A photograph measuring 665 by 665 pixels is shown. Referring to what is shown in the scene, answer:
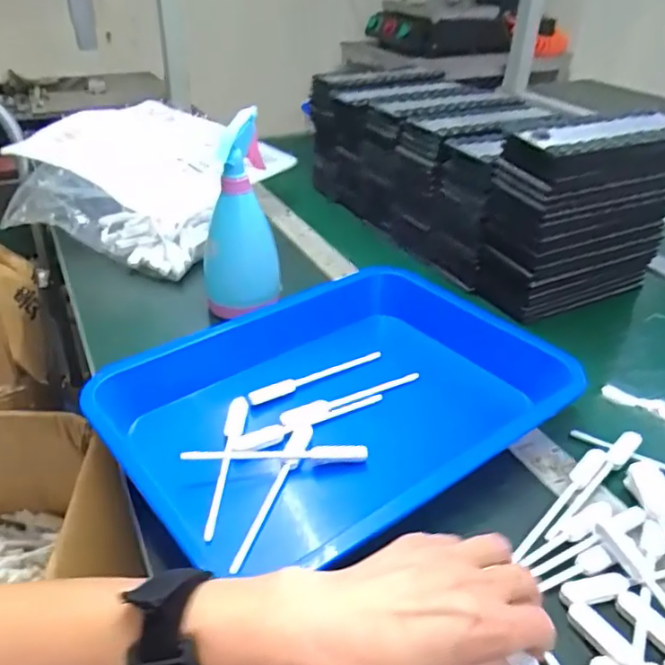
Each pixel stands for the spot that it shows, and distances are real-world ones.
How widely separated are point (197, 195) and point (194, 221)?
0.111 metres

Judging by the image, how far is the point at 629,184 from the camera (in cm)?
63.1

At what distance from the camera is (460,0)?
6.912ft

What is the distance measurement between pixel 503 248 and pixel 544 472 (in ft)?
0.907

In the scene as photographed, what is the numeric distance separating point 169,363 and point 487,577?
1.098 feet

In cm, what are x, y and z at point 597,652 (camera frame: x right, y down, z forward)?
(15.7, 19.1, 34.1)

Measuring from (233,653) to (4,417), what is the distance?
62.5 centimetres

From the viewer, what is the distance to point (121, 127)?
910 mm

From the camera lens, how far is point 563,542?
1.336ft

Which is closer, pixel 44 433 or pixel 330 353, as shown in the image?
pixel 330 353

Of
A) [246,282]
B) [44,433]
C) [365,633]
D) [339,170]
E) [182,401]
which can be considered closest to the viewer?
[365,633]

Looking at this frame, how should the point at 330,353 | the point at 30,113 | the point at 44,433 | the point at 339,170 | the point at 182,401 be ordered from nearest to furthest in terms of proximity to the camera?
the point at 182,401, the point at 330,353, the point at 44,433, the point at 339,170, the point at 30,113

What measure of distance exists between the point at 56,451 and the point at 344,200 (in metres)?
0.564

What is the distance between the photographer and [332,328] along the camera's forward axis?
0.628 metres

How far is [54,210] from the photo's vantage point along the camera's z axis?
30.19 inches

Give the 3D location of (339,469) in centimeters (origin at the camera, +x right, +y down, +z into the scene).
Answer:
(0.5, 11.1, 46.3)

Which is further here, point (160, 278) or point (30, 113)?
point (30, 113)

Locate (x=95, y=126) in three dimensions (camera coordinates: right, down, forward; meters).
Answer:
(-0.356, -0.306, 0.890)

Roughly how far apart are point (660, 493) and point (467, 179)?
1.264 feet

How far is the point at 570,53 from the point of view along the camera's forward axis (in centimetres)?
234.1

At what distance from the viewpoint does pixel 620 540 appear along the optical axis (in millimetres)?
405

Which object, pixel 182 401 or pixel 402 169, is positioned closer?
pixel 182 401

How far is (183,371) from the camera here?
1.745ft
